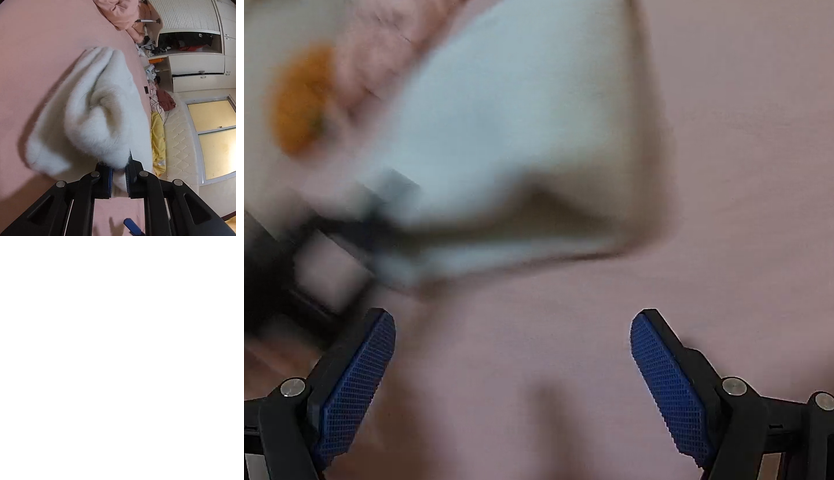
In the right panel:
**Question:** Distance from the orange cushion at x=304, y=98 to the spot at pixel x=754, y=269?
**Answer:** approx. 93.0 centimetres

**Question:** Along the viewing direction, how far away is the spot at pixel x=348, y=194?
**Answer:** approx. 46.4 centimetres

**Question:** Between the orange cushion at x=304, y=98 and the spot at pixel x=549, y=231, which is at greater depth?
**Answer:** the orange cushion at x=304, y=98

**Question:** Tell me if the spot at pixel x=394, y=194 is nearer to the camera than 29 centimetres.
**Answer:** yes

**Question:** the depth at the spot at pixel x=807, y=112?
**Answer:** approx. 13.4 centimetres

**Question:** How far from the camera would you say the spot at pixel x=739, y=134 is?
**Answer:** approx. 15.6 centimetres

